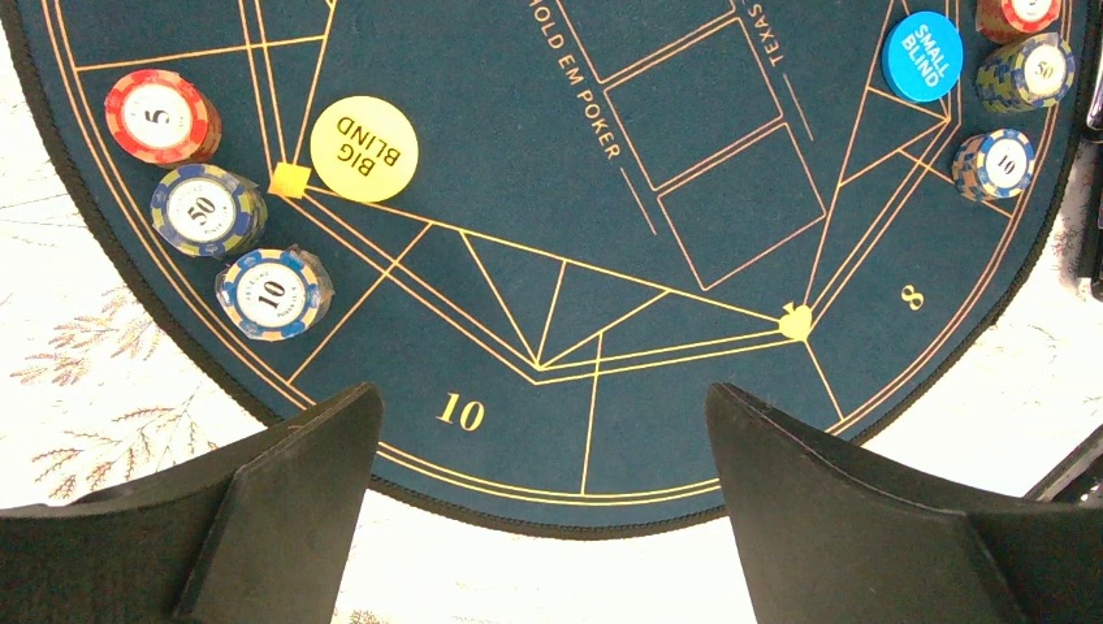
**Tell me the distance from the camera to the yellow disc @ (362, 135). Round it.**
27 cm.

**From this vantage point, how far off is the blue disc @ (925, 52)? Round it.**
32 cm.

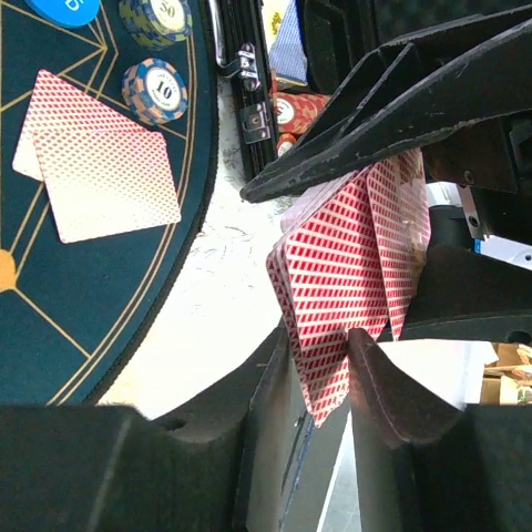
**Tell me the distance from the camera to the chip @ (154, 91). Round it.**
31 cm.

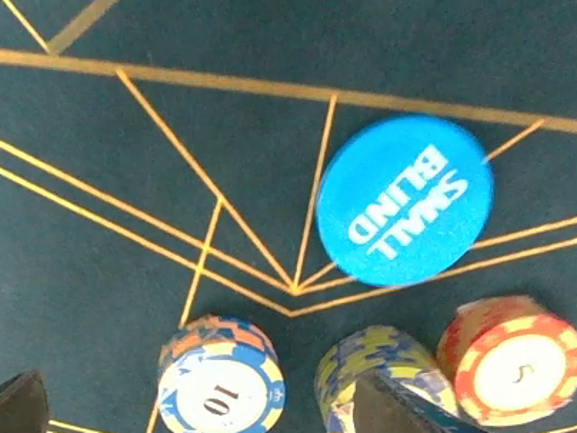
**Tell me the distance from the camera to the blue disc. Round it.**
17 cm.

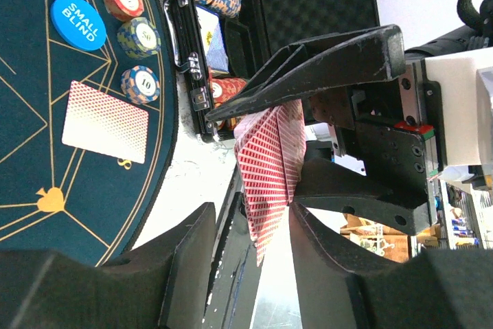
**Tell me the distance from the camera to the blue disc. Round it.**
28 cm.

